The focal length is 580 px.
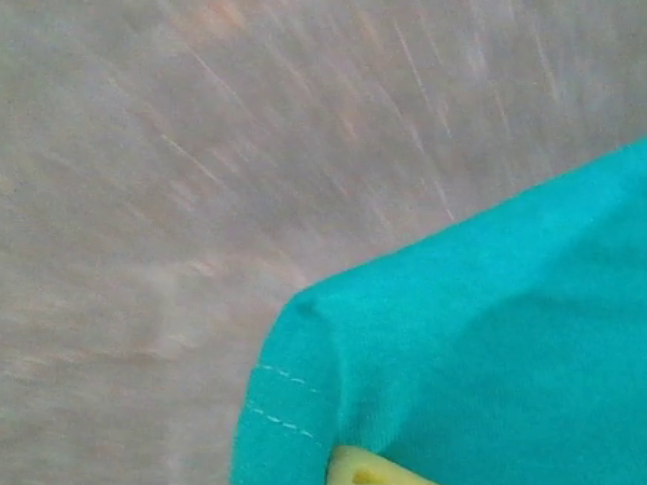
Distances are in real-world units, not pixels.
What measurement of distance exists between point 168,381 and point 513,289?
0.101 meters

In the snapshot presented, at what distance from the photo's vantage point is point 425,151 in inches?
6.76

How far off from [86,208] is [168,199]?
0.028m

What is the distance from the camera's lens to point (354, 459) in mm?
89

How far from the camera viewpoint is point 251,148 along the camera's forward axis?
18.1 cm

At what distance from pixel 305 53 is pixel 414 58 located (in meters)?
0.034

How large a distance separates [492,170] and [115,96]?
0.405 ft

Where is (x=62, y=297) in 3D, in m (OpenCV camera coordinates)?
(-0.083, 0.017, 0.181)

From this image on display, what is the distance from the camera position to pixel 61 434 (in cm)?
17.1

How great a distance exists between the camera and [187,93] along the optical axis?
7.43 inches

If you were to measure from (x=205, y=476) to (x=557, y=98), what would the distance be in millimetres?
148

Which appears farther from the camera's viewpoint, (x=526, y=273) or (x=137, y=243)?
(x=137, y=243)

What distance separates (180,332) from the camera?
172mm

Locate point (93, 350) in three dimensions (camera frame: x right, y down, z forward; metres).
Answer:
(-0.071, 0.033, 0.175)

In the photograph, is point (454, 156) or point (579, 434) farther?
point (454, 156)

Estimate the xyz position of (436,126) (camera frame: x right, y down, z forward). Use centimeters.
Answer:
(3.3, -3.4, 17.3)

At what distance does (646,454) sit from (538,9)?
4.97 inches

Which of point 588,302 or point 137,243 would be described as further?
point 137,243

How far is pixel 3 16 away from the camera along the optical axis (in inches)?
8.18

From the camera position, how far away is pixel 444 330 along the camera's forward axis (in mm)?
142

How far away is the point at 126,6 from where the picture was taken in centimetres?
20.0
